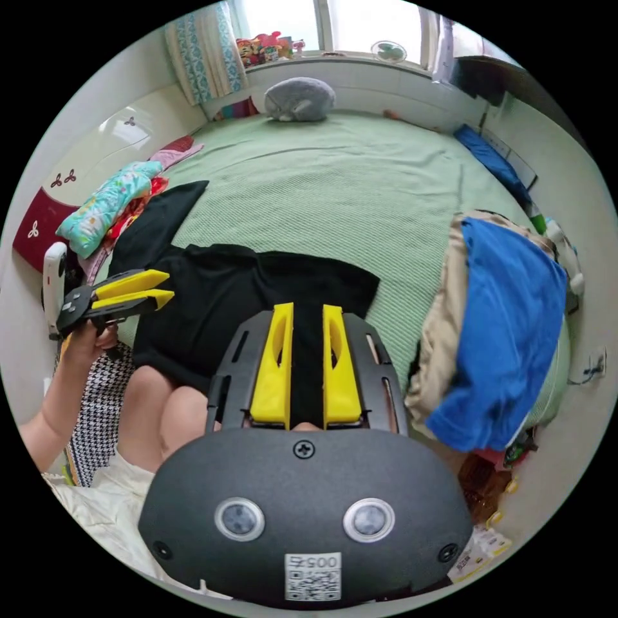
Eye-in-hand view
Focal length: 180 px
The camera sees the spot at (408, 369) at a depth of 23 centimeters.
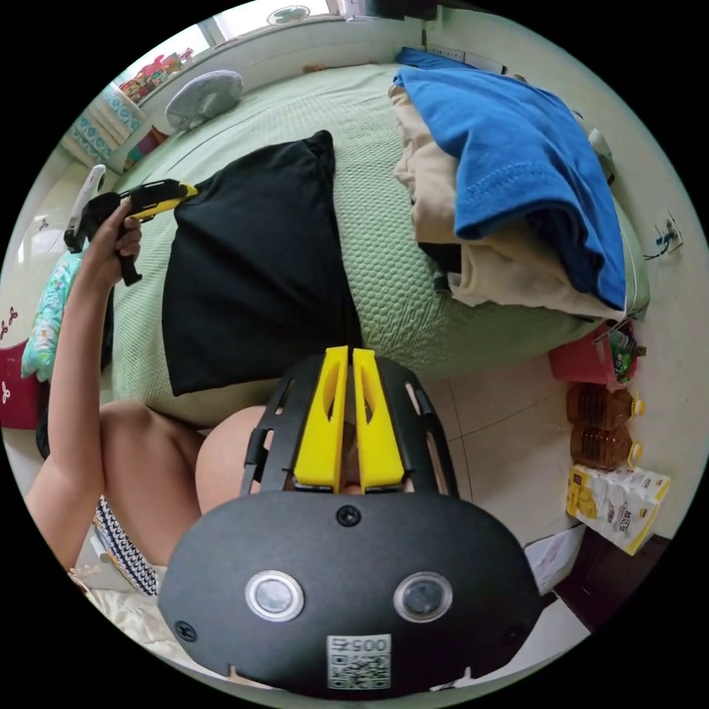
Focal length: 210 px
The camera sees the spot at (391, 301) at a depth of 18 centimeters.
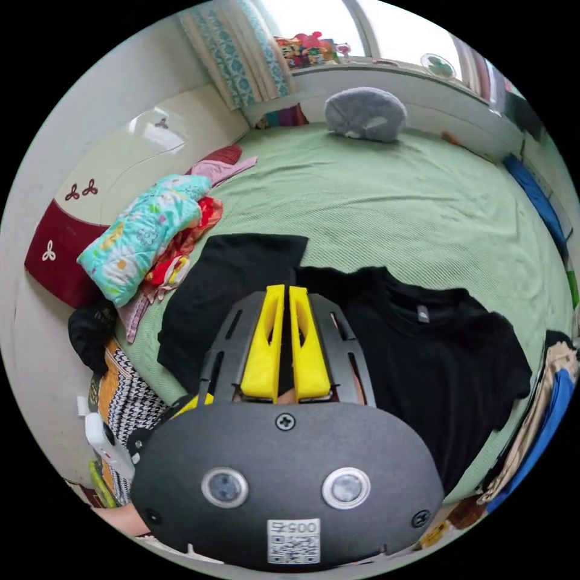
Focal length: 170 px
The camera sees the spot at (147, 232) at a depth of 37 centimeters.
